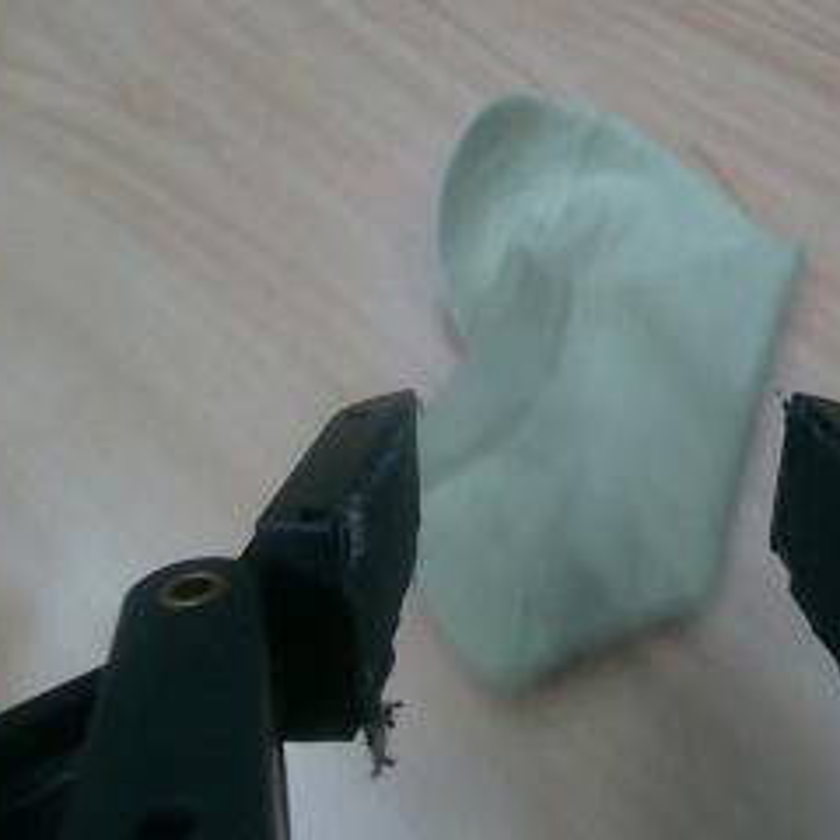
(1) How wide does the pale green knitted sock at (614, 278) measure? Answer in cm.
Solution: About 6.5cm.
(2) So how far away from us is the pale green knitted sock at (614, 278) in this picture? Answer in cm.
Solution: Roughly 19.2cm from the viewpoint.
